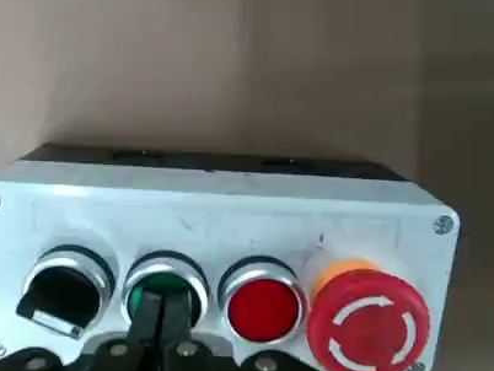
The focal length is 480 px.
3D dist the red mushroom stop at (368, 318) to the green button at (165, 285): 6.5 centimetres
3D distance between the black selector knob at (63, 288) and the red button at (263, 304): 6.6 centimetres
object width the red button at (263, 304): 2.3 centimetres
